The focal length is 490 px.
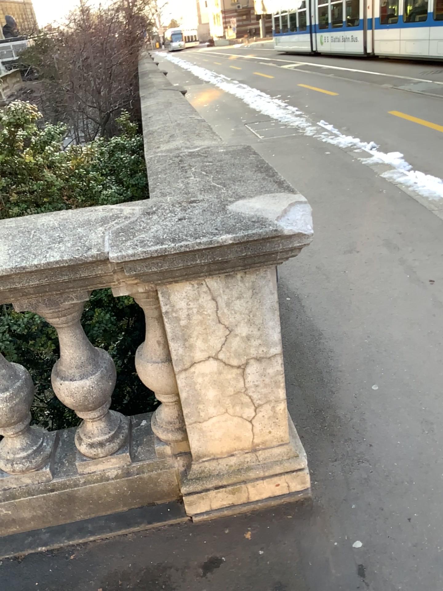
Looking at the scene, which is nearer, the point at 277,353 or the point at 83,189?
the point at 277,353

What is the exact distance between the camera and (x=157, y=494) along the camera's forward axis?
1.75m

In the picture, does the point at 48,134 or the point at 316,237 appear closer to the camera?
the point at 48,134

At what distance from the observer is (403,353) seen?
239 centimetres

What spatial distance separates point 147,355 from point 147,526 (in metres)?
0.63

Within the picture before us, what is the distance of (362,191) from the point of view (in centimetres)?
459

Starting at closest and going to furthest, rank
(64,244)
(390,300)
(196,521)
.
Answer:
(64,244) < (196,521) < (390,300)

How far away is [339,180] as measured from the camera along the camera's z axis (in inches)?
194

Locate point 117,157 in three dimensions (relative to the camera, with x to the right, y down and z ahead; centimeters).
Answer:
(-65, -83, 308)

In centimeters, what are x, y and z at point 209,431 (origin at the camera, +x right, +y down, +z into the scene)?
(-3, 47, 162)

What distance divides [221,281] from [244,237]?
0.22m

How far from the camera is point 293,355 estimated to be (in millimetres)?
2471

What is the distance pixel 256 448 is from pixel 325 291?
1544mm

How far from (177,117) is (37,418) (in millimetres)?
1897

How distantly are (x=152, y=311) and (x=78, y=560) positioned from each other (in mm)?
888

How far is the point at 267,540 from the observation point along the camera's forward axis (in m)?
1.62

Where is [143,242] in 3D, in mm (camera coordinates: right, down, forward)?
(-188, -114, 1188)

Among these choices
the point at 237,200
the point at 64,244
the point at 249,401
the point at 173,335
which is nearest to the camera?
the point at 64,244

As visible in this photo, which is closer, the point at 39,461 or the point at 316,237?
the point at 39,461

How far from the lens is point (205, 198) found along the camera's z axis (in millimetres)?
1370

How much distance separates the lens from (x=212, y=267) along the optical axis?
1.29 m

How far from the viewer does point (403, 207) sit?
413 cm

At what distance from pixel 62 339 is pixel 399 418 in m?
1.39
